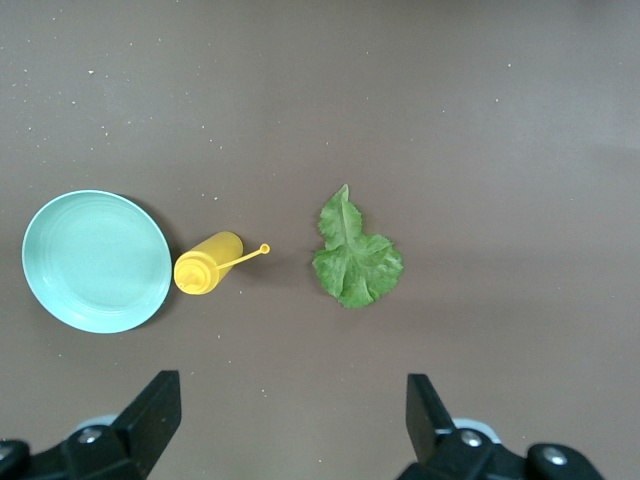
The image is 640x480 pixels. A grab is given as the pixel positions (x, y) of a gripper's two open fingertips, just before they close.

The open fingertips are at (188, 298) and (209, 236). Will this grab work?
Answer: Yes

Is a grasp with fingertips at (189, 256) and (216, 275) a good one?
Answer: No

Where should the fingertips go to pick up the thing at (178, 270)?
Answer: [[180, 244], [224, 291]]

